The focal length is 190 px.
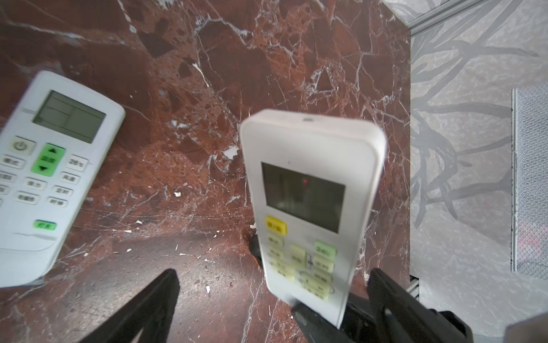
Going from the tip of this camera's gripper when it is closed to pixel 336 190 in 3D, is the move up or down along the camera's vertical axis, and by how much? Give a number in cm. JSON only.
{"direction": "up", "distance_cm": 4.4}

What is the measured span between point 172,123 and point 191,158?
40 millimetres

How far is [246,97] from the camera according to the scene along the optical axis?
0.853ft

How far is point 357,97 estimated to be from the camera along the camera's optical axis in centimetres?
41.1

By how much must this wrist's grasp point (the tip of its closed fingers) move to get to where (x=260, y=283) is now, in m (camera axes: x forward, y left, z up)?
(0.178, 0.017, -0.098)

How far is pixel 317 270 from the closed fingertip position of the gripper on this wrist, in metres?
0.024

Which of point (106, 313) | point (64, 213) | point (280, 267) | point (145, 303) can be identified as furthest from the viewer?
point (106, 313)

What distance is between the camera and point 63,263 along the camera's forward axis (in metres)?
0.162

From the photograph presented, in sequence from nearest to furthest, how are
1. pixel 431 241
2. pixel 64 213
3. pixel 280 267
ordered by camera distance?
pixel 280 267 → pixel 64 213 → pixel 431 241

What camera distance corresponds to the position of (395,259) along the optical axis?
1.674 feet

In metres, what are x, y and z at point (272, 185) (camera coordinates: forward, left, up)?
(0.082, 0.000, -0.006)

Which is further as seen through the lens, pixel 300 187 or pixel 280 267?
pixel 280 267

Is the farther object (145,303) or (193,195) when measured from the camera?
(193,195)

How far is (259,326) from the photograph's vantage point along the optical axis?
27.0cm

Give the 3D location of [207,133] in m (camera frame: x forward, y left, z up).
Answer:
(0.230, 0.079, 0.042)

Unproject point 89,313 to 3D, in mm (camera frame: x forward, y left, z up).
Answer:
(171, 164, -119)

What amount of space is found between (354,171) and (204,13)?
0.264 m

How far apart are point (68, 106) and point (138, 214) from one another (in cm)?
10.1

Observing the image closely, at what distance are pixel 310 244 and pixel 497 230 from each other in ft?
2.154

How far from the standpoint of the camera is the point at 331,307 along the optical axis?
0.362 ft

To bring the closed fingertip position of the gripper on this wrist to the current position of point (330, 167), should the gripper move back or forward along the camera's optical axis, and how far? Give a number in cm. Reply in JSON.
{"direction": "back", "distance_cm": 2.9}

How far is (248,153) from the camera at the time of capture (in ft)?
0.262

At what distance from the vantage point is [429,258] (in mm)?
571

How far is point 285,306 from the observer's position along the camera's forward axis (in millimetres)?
298

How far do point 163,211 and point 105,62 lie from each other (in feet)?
0.469

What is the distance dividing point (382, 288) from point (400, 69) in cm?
62.2
